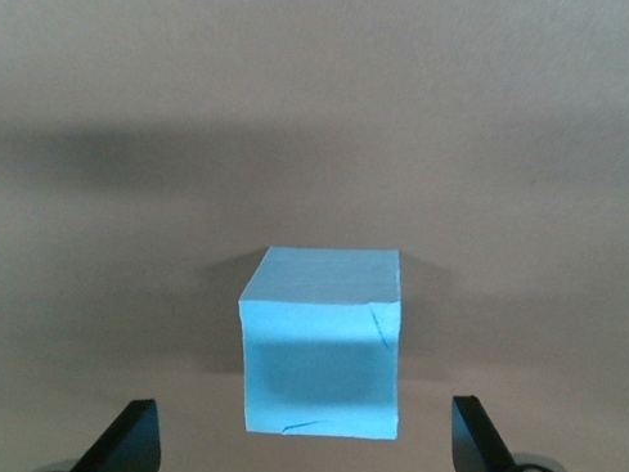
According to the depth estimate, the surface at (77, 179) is 9.4 inches from the camera.
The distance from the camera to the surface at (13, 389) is 11.2 inches.
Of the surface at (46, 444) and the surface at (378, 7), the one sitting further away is the surface at (46, 444).
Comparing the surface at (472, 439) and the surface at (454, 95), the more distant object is the surface at (454, 95).
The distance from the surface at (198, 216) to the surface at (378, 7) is 4.8 inches.
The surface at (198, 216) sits 9.4 inches from the camera.
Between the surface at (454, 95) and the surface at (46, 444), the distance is 11.5 inches.
